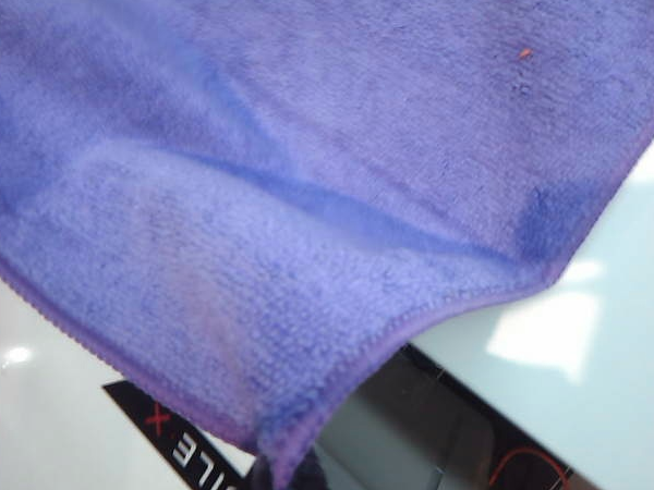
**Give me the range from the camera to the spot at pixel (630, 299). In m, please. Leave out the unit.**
0.163

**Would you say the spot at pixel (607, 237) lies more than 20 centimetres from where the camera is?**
no

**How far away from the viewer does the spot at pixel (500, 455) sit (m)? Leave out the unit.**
0.823

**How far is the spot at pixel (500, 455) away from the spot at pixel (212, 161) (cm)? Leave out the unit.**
81.2

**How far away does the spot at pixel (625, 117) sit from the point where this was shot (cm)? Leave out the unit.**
15.5

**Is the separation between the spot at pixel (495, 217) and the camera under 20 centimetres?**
yes

